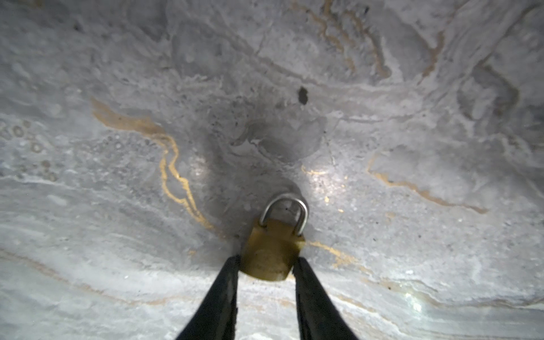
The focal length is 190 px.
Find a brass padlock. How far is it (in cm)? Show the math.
Position in the image: (276, 241)
Endpoints: (262, 279), (294, 194)
Size in the image = √((294 − 262)² + (279 − 194)²) = 91 px
Real size ≈ 4.0 cm
Distance = focal length × real size / size in the image = 190 × 4.0 / 91 = 8.4 cm
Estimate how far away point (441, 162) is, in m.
0.08
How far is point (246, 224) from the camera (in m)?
0.09
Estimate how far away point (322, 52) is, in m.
0.07
